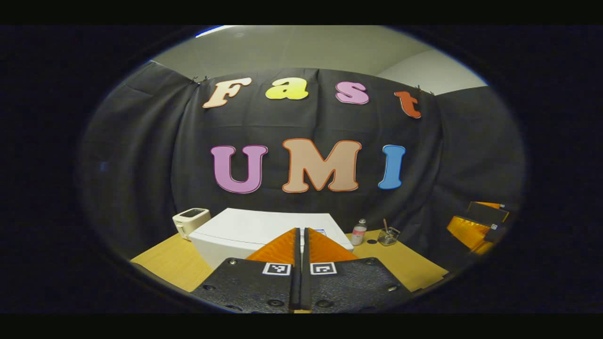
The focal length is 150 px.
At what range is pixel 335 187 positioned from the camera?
67.5 cm

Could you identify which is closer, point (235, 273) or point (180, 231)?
point (235, 273)

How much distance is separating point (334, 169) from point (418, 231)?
0.574 m

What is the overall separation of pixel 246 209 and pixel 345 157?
0.542m

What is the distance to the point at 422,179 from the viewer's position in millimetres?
577

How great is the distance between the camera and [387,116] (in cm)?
66.1

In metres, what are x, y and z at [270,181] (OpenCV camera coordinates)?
(-0.143, 0.046, 0.665)

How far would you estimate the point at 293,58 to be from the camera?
90.8 centimetres

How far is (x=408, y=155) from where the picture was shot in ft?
2.061

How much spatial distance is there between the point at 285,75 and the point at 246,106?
28.8 centimetres

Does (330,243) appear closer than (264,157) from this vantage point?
Yes

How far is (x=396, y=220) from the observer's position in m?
0.608

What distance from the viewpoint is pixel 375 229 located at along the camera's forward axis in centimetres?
63.7

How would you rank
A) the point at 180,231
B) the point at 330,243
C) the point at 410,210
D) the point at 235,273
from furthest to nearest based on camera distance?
the point at 410,210 → the point at 180,231 → the point at 330,243 → the point at 235,273

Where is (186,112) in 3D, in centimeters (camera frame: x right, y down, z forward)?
(-67.5, -39.4, 62.2)

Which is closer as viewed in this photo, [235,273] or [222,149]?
[235,273]

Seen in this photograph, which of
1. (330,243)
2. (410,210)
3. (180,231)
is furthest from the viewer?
(410,210)

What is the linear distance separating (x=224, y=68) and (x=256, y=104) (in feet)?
2.894

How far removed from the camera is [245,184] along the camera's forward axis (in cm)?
66.0

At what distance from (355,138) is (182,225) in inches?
35.69

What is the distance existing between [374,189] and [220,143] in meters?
0.800

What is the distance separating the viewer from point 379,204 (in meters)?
0.657

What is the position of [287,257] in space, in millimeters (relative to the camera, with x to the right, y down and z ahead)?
(-10, 64, 85)
